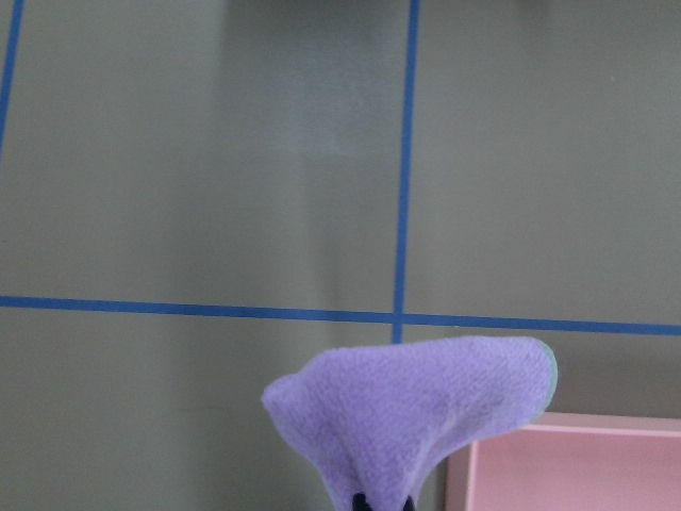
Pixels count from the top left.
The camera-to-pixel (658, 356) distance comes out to 47.5 cm.
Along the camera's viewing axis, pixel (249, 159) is 48.3 cm out.
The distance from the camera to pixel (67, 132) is 48.0 cm.
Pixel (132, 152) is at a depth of 48.1 cm.
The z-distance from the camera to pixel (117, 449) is 45.2 cm.
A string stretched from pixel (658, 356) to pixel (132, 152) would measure 54.7 cm.
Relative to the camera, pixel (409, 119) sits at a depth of 49.2 cm.
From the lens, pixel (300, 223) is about 47.9 cm away.
